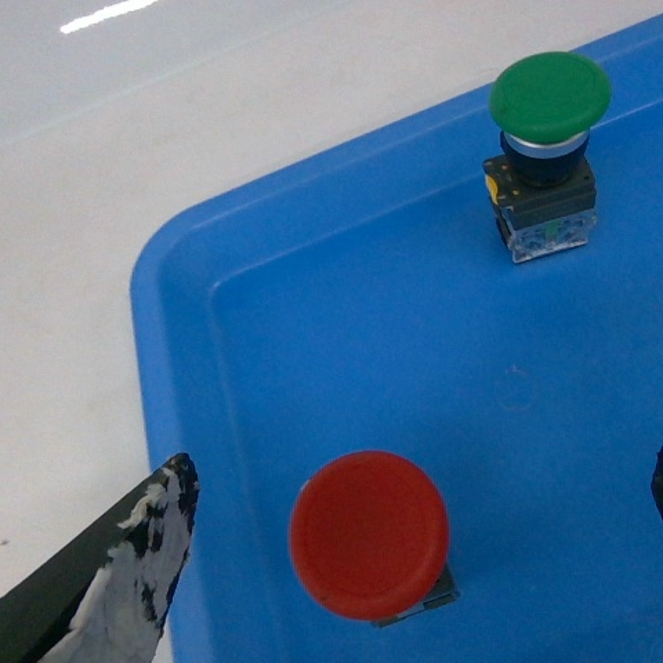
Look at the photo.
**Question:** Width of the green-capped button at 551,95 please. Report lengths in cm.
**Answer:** 3.7 centimeters.

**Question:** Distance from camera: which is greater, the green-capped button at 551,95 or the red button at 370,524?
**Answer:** The green-capped button.

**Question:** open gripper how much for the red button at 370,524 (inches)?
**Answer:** 1.4 inches.

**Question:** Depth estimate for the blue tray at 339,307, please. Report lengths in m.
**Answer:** 0.247 meters.

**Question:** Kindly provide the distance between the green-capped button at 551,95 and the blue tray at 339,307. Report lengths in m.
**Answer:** 0.120 meters.

